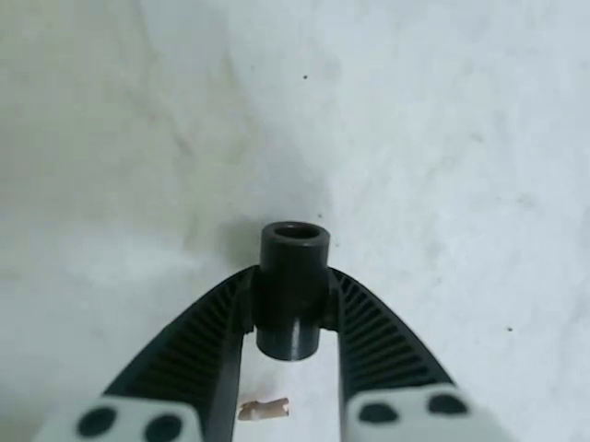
The surface at x=33, y=282 is at a depth of 134 mm.
The surface at x=367, y=78 sits 114 mm from the camera.
The z-distance from the camera to the surface at x=337, y=198 is 126 mm.
The distance from the camera to the surface at x=210, y=266 is 133 mm.
The estimated distance from the surface at x=210, y=266 to the surface at x=337, y=198 is 46 mm.
The distance from the surface at x=367, y=78 to the surface at x=343, y=298 is 60 mm.
